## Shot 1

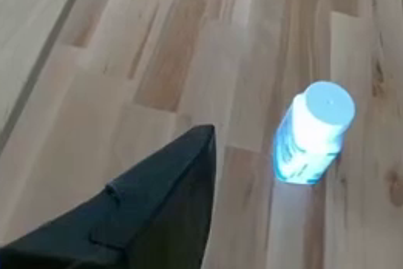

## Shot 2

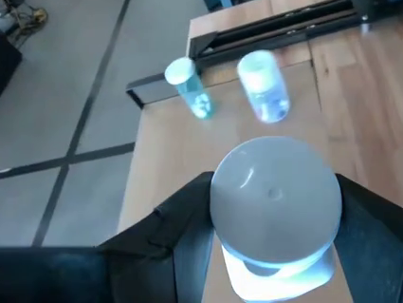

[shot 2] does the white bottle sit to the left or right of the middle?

Right.

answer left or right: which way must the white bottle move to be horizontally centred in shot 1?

Left.

